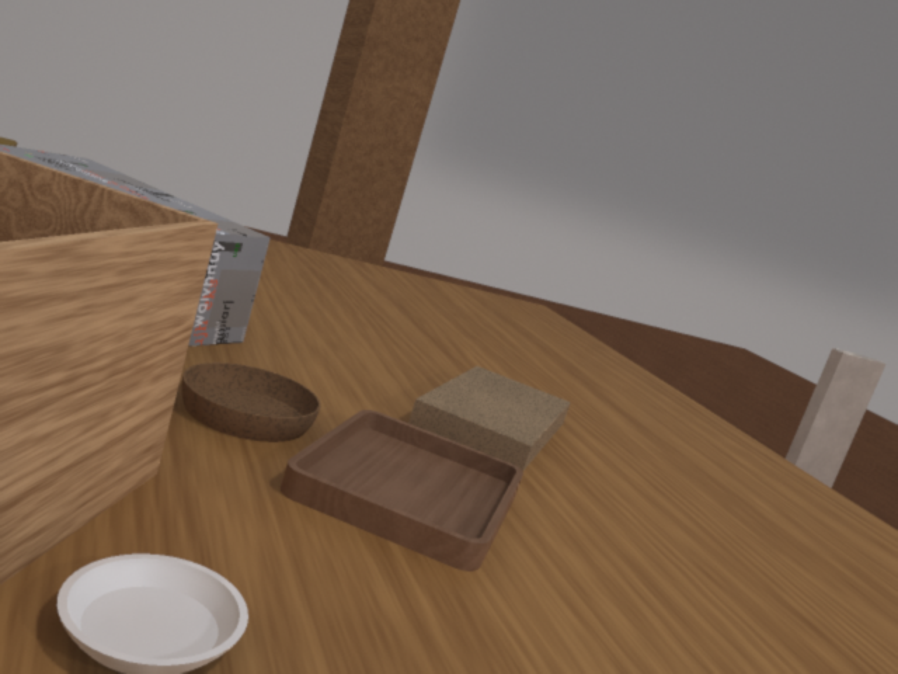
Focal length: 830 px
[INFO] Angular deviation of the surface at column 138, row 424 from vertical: 0°
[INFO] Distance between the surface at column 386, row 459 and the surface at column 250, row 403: 9.7 centimetres
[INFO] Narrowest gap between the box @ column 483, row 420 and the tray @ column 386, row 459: 3.4 centimetres
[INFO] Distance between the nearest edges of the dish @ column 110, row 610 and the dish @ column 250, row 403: 15.2 centimetres
